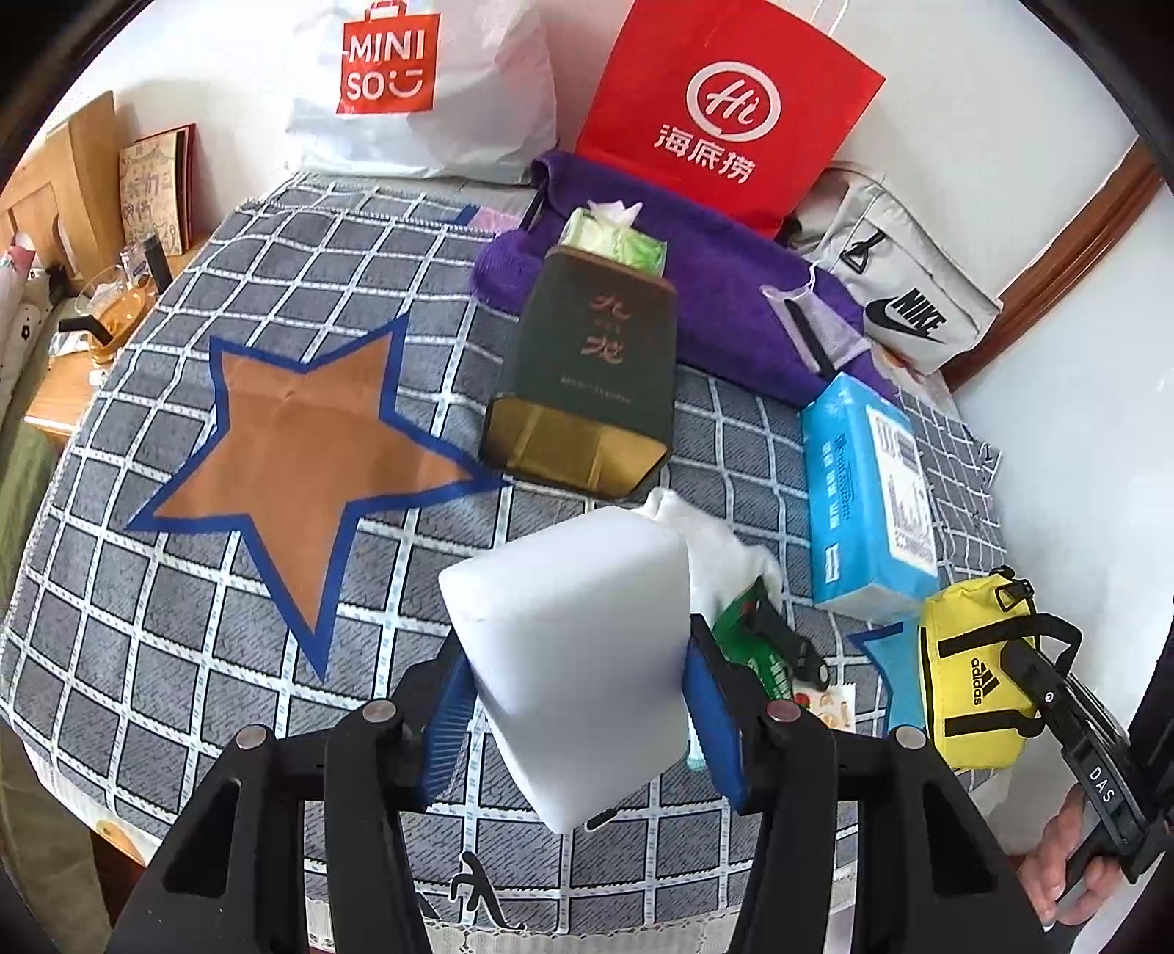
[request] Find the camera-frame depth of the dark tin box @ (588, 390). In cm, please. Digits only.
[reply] 18.1
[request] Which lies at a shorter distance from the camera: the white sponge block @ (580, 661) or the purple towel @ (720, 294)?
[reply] white sponge block
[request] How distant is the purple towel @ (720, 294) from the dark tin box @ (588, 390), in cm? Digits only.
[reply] 24.5
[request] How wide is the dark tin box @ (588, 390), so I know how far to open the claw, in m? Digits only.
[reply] 0.077
